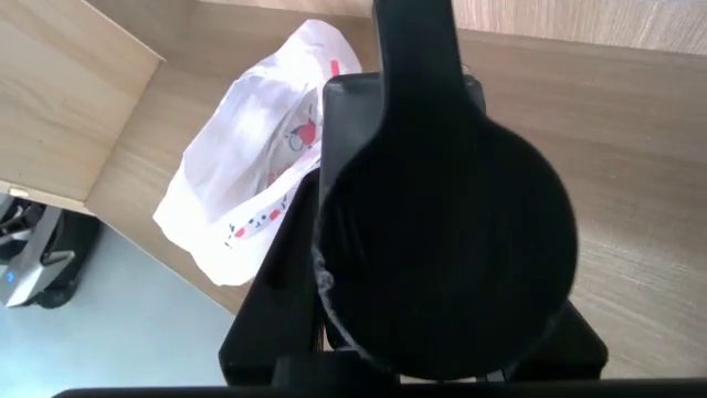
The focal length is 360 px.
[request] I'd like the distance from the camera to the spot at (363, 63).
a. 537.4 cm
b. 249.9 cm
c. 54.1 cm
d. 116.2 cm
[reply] c.
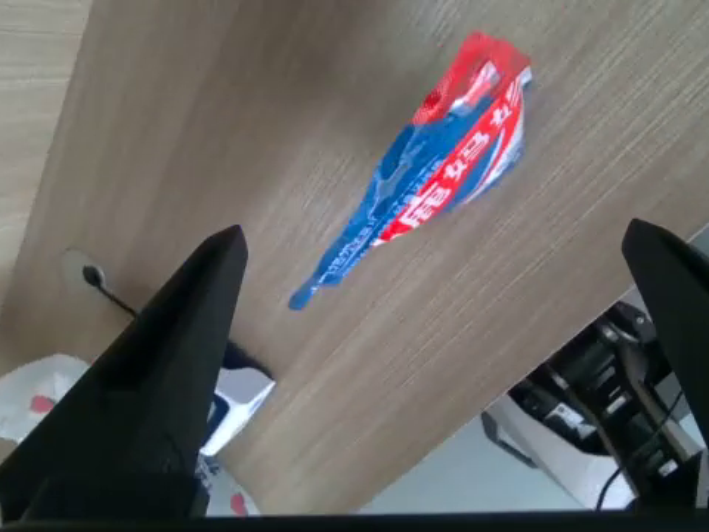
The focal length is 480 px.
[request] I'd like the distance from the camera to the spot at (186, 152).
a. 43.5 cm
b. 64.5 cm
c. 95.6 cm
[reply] a.
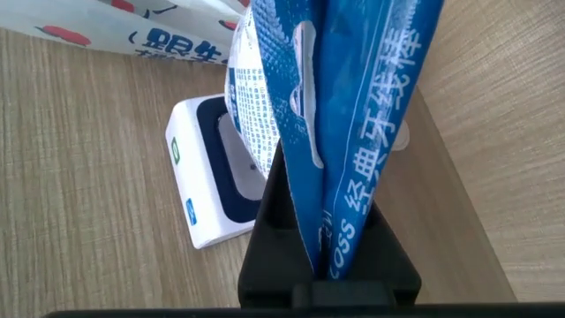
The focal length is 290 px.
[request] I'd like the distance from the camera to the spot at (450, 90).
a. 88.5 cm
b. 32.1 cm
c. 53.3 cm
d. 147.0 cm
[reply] b.
